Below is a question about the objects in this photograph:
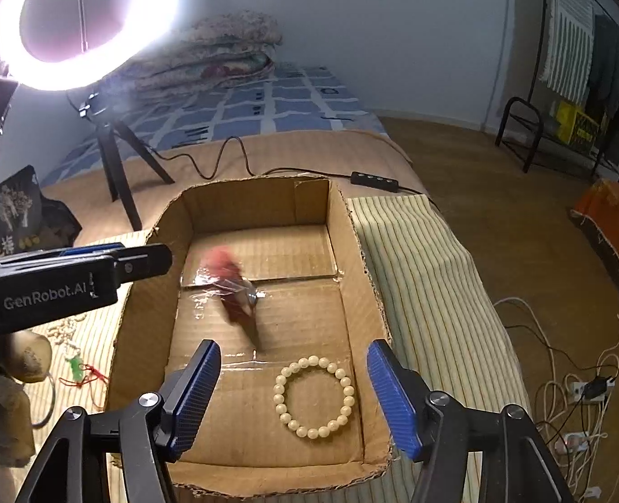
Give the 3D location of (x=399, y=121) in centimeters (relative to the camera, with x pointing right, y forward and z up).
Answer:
(54.4, 148.7, 78.7)

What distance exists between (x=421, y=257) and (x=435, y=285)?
35 millimetres

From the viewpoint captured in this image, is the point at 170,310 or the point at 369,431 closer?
the point at 369,431

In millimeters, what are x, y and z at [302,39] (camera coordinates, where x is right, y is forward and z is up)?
(-15, 1162, 1124)

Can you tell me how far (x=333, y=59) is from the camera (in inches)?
49.70

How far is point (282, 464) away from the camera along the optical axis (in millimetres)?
148

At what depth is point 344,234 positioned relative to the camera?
243 millimetres

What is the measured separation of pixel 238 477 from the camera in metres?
0.125

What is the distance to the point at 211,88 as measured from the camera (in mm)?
906

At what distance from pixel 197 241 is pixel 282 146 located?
0.260 metres

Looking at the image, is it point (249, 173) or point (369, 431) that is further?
point (249, 173)

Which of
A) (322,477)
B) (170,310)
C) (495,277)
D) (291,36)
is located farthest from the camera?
(291,36)

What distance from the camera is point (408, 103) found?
57.71 inches

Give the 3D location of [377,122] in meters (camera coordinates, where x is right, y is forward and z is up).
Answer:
(0.162, 0.596, 0.304)

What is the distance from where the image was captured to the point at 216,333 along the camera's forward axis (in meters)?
0.219

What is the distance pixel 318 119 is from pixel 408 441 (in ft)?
2.137

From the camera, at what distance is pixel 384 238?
298 mm

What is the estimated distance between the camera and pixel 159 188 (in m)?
0.396

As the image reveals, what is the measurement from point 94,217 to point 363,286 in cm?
43.0

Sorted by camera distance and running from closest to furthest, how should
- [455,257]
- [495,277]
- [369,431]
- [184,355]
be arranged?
[369,431] → [184,355] → [455,257] → [495,277]

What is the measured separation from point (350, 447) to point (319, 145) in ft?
1.490

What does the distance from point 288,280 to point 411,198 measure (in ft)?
0.688
